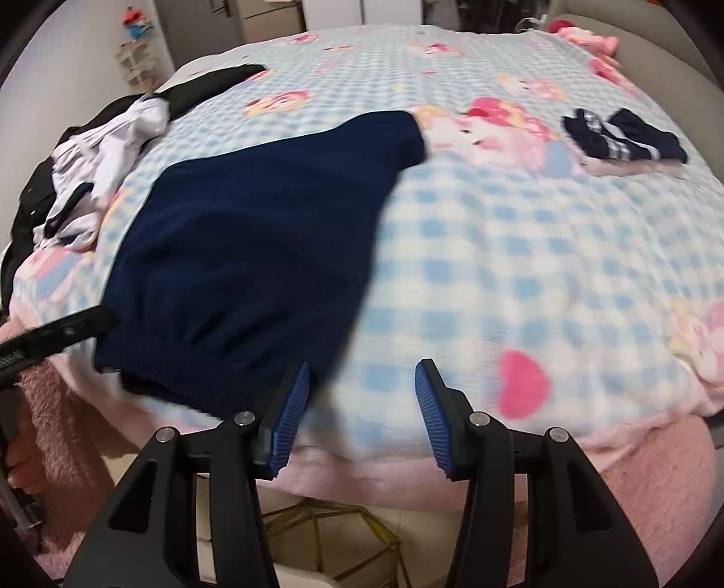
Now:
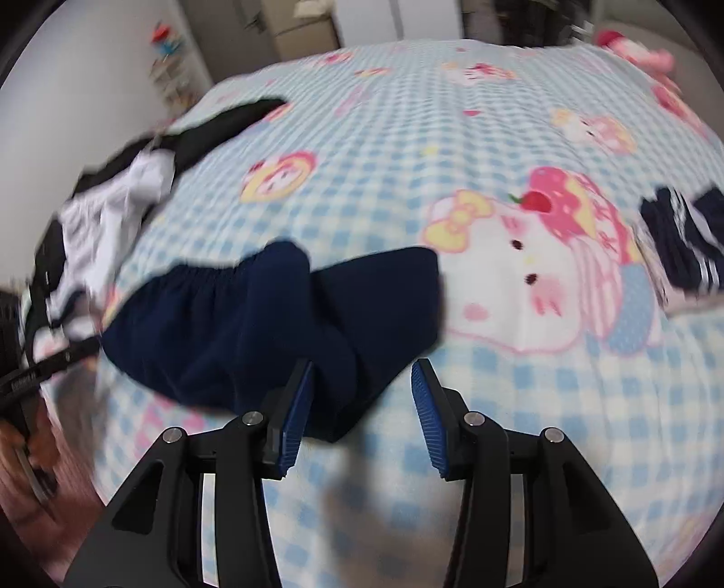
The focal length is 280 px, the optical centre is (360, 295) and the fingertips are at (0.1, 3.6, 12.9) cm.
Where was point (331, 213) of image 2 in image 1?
[330, 114]
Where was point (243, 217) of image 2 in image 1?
[254, 122]
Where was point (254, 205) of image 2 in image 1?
[264, 115]
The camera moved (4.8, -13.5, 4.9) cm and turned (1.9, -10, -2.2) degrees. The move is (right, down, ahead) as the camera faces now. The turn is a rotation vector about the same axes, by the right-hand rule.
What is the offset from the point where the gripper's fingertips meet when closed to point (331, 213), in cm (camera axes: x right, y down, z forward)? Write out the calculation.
Match in image 1: (330, 114)
Lens distortion: too large to triangulate
Depth by eye ~ 24.4 cm
Right of the camera ~ -2.6 cm
Down from the camera ~ -7.4 cm
Offset = (right, down, depth) - fingertips = (-2.6, -7.4, 24.4) - (0.1, 3.6, 12.9) = (-2.7, -11.0, 11.5) cm
Between the fingers? no
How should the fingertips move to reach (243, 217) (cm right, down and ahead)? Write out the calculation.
Match in image 1: (254, 122)
Lens distortion: too large to triangulate
Depth by eye ~ 26.4 cm
Right of the camera ~ -12.1 cm
Down from the camera ~ -8.0 cm
Offset = (right, down, depth) - fingertips = (-12.1, -8.0, 26.4) - (0.1, 3.6, 12.9) = (-12.2, -11.6, 13.5) cm
Between the fingers? no
